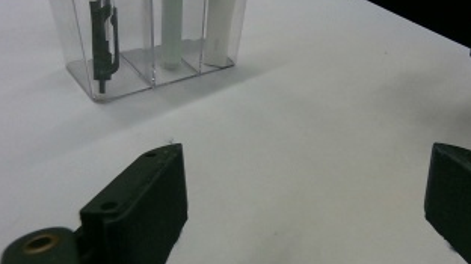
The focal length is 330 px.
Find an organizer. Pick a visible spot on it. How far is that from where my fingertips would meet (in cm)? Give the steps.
Where the fingertips would meet: pixel (308, 160), depth ~ 11.4 cm
Organizer: pixel (148, 12), depth ~ 20.9 cm
Ahead = object depth - fingertip depth = 20.9 - 11.4 = 9.5 cm
Right of the fingertips ~ -9.4 cm
Down from the fingertips ~ -8.9 cm
Straight-line distance = sqrt(ahead**2 + right**2 + down**2) = sqrt(9.5**2 + (-9.4)**2 + (-8.9)**2) = 16.1 cm
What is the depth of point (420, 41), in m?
0.459
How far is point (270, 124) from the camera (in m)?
0.250
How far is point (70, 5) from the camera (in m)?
0.186
